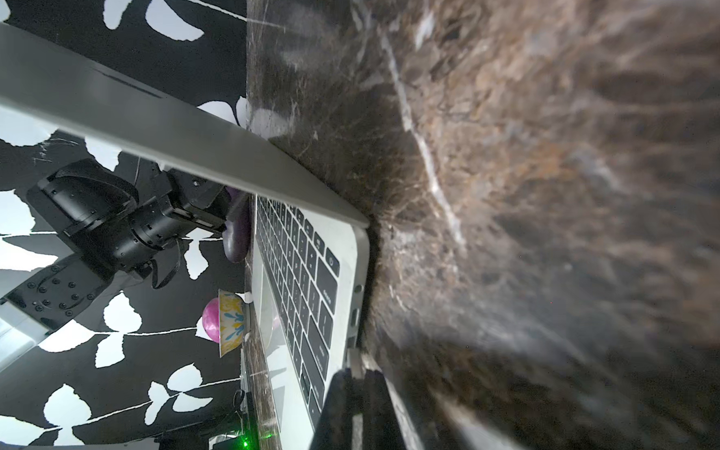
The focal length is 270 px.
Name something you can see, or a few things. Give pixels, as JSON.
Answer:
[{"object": "receiver", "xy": [355, 360]}]

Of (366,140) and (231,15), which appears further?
(231,15)

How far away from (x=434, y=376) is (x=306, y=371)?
11.0cm

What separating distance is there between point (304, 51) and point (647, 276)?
211mm

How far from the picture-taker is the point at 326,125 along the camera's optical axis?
0.512 ft

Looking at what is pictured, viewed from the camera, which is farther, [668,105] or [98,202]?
[98,202]

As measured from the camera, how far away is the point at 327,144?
155 mm

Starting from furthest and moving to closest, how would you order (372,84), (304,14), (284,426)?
(284,426), (304,14), (372,84)

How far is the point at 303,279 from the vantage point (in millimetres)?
169

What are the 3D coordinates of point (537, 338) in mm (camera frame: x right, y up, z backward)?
(35, -21, -55)

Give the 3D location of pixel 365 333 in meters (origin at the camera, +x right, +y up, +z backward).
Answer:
(0.002, -0.043, -0.117)

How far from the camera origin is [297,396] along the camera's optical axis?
187mm

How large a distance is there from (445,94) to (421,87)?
1.2 centimetres

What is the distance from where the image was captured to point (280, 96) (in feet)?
0.858

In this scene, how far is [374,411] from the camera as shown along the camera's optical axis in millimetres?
71

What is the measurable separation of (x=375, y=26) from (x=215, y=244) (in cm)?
64.9

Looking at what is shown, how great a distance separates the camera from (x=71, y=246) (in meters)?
0.295

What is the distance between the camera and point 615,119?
4.4 cm
